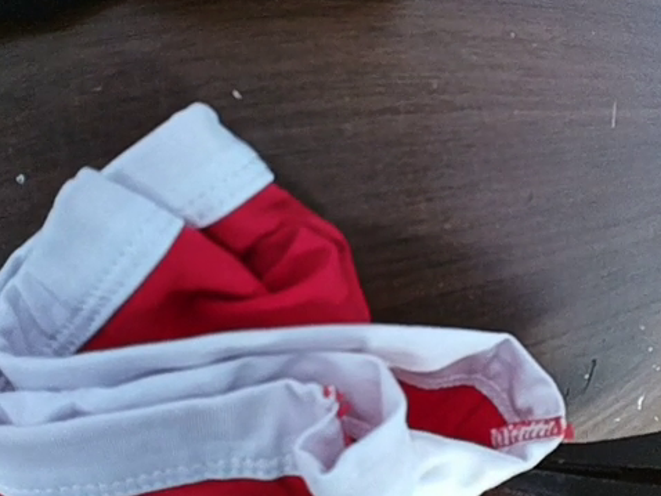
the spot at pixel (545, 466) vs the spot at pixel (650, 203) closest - the spot at pixel (545, 466)
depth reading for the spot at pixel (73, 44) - 8cm
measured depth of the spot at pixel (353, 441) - 7cm
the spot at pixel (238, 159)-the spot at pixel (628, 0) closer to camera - the spot at pixel (238, 159)
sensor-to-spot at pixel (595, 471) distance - 9cm
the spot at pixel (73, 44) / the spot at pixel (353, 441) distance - 10cm
